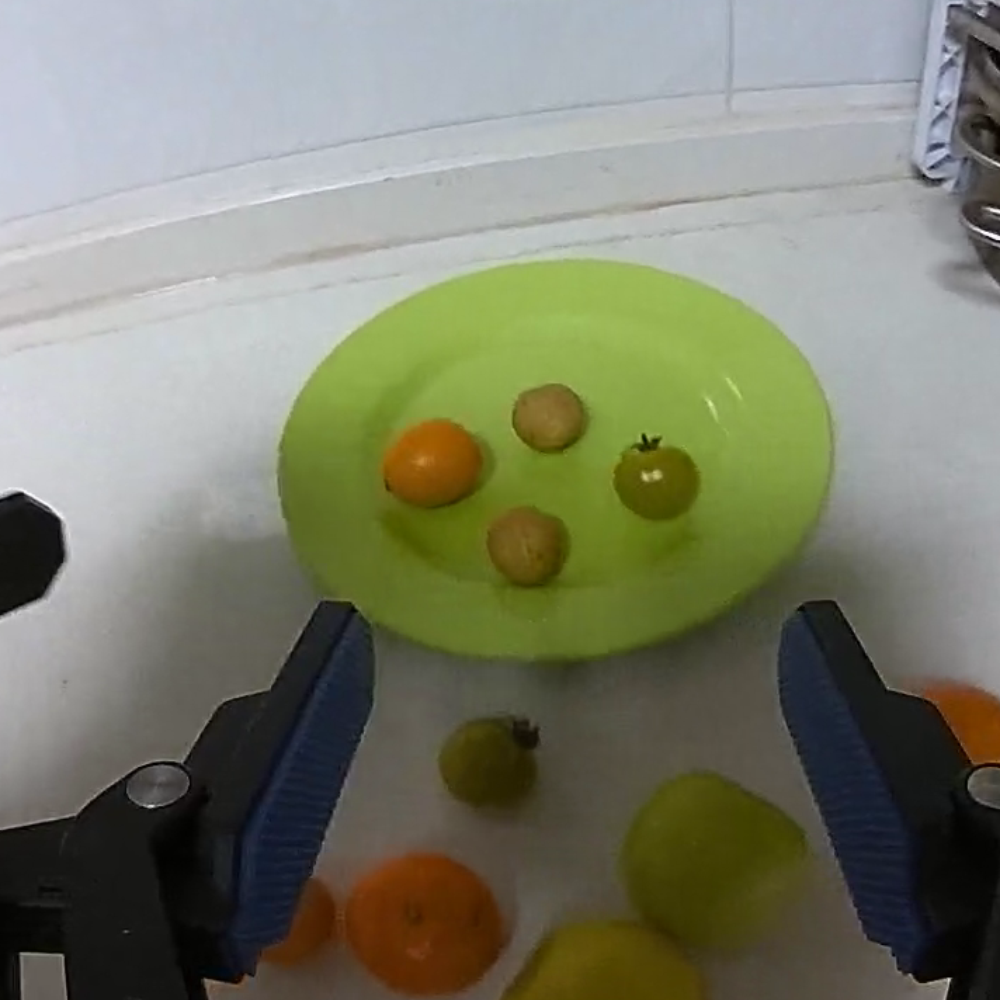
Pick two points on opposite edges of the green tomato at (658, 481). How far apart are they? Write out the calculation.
Real span ~ 3.1 cm
Edges: (623, 452), (689, 507)
Span in pixels = sqrt((689 - 623)**2 + (507 - 452)**2) = 86 px
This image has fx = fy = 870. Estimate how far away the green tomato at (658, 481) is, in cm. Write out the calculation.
Distance from the camera = focal length * real span / span in pixels = 870 * 3.1 / 86 = 31.4 cm
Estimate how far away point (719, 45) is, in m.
0.464
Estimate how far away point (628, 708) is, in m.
0.268
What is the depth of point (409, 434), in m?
0.325
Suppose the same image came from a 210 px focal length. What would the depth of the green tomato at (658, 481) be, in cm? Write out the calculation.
Distance from the camera = focal length * real span / span in pixels = 210 * 3.1 / 86 = 7.6 cm
